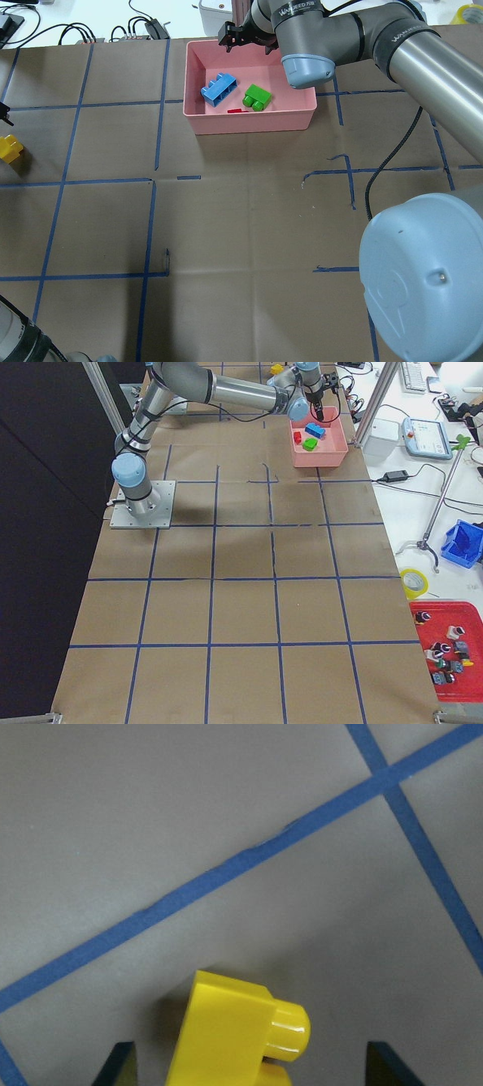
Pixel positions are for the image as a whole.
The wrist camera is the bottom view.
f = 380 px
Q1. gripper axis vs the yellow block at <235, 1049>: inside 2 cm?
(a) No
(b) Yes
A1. (b)

